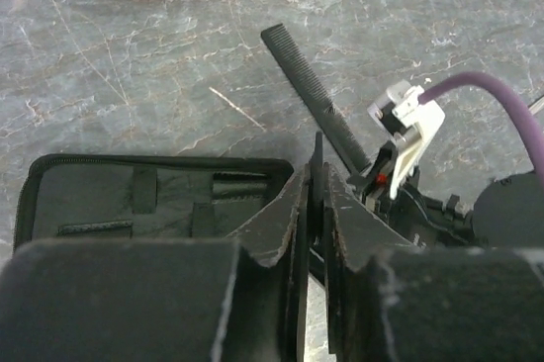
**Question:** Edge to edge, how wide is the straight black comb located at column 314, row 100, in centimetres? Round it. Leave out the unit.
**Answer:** 3

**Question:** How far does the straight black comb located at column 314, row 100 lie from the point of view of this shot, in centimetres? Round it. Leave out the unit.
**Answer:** 41

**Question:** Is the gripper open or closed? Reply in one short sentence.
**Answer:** The gripper looks closed, with its fingers meeting in the middle.

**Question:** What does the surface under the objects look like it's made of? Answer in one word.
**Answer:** Stone

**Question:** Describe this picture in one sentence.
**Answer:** Dark gripper fingers reach over a grey, marble-like surface holding a black comb, an open black zip case, and a black and white device with a purple cable or tube.

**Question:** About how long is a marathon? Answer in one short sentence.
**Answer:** A marathon is about 42.2 kilometres long.

